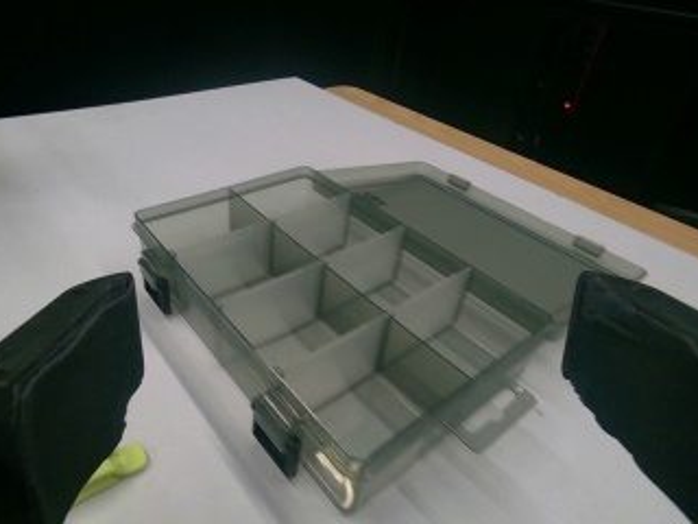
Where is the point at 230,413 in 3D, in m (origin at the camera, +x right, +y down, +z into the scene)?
(-0.056, 0.071, 0.217)

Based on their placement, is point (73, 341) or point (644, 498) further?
point (644, 498)

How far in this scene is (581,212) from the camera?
41.8 centimetres

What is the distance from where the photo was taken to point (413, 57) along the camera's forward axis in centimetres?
160.3

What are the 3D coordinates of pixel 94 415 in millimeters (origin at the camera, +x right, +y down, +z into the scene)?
(-38, 23, 68)

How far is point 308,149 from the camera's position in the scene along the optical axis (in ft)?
1.543

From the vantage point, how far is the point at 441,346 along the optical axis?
0.269 meters

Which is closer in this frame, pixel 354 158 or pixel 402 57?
pixel 354 158

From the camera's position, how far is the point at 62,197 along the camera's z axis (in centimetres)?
34.7

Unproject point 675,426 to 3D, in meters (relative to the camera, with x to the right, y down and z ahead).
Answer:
(0.045, 0.023, 0.070)

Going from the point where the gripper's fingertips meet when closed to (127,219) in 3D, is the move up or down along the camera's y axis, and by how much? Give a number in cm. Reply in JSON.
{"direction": "up", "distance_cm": 3.8}

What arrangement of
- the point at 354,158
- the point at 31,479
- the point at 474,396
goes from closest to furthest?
the point at 31,479 → the point at 474,396 → the point at 354,158

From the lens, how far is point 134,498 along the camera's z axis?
18.0 centimetres

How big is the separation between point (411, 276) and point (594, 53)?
5.744 ft

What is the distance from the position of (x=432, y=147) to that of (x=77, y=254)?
1.173 ft

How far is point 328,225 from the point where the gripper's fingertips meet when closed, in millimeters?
203

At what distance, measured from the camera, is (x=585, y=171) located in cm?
179.8

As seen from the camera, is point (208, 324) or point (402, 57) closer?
point (208, 324)

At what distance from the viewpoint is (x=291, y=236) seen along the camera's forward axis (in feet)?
0.883

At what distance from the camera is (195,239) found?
0.298 m

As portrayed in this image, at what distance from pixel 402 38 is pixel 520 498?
1.489 meters

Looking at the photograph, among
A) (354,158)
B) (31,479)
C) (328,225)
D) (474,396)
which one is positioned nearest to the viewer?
(31,479)

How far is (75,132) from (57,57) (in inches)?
12.48

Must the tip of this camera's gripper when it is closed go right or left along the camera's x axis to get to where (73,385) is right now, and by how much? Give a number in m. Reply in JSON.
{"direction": "left", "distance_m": 0.037}

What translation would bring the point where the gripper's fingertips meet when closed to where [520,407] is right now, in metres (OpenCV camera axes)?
(0.069, 0.051, 0.082)

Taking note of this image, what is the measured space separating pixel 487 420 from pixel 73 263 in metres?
0.257

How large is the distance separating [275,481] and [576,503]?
0.127 meters
